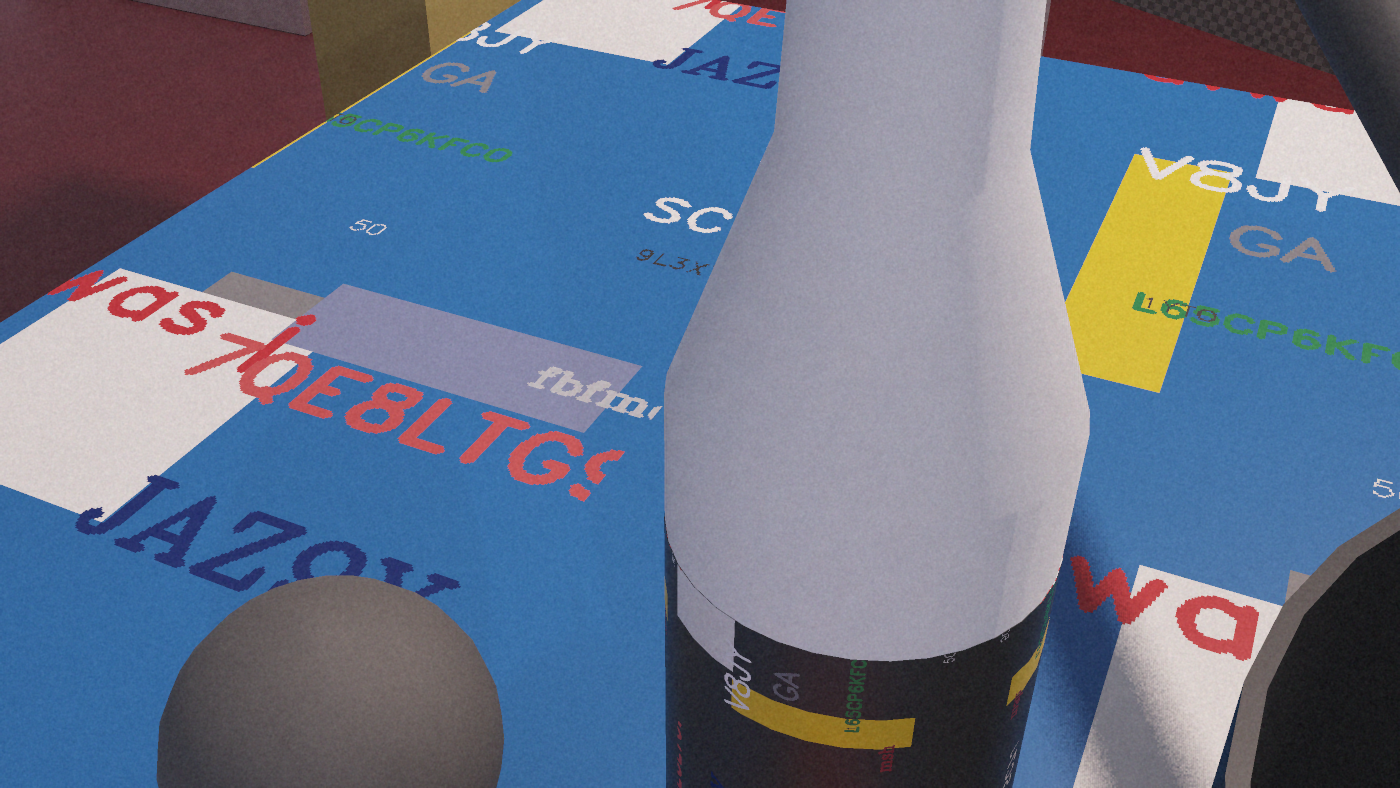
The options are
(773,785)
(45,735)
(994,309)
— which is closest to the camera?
(994,309)

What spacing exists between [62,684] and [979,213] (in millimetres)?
268

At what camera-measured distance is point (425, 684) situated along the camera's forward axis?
0.257 metres

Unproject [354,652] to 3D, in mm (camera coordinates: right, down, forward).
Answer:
(-63, 47, 254)

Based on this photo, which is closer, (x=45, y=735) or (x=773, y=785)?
(x=773, y=785)

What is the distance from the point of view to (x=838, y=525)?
0.173 meters

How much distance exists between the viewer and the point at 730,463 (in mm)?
179

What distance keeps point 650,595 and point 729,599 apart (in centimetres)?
17.1

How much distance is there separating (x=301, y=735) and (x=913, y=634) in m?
0.120

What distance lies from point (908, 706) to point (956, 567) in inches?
1.01

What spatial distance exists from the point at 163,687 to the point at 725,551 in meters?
0.203

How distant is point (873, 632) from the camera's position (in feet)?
0.601

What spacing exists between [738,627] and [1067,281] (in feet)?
1.081

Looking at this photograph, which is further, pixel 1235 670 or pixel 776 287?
pixel 1235 670

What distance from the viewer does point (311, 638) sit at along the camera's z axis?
0.835 feet

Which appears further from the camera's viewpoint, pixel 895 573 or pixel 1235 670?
pixel 1235 670

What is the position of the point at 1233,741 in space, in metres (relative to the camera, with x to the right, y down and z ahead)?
(0.068, 0.044, 0.176)

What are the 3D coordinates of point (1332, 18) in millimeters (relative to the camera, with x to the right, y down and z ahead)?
(150, -89, 328)

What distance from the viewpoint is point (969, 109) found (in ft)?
0.511

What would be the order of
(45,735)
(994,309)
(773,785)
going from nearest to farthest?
(994,309)
(773,785)
(45,735)

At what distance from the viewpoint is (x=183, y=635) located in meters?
0.346

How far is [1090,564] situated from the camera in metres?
0.370

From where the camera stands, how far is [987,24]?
0.151 metres
